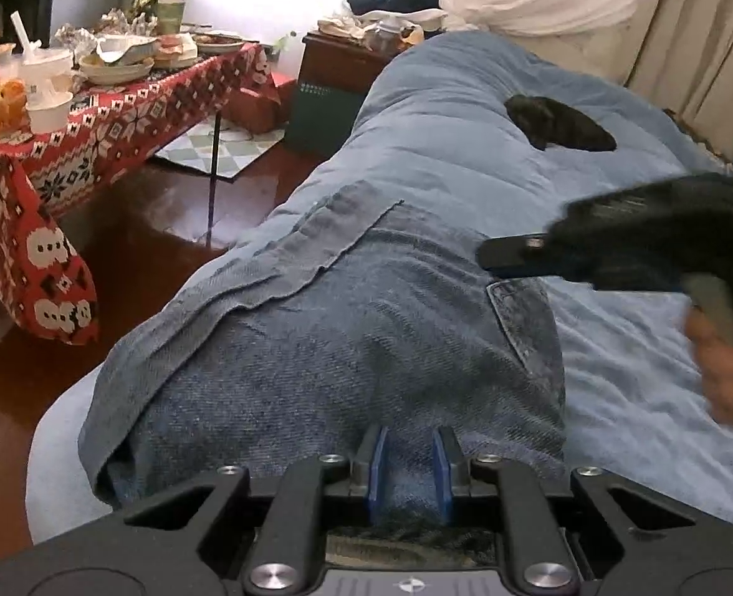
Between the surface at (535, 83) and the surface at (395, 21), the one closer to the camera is the surface at (535, 83).
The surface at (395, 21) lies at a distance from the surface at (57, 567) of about 1.96 meters.
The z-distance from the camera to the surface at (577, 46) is 1.57 meters.
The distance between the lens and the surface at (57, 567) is 0.05 meters.
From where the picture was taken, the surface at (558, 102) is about 1.20 meters away.
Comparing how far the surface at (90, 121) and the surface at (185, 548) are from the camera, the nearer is the surface at (185, 548).
